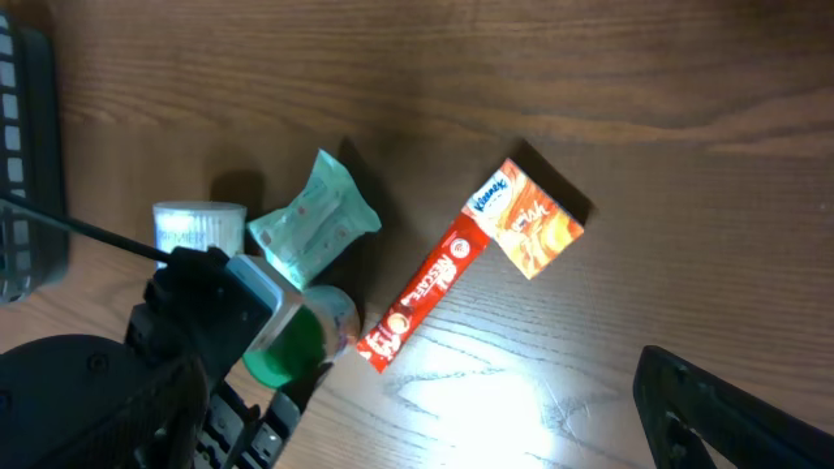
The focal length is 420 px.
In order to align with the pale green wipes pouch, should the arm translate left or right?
Left.

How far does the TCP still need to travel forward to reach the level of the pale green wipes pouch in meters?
0.259 m.

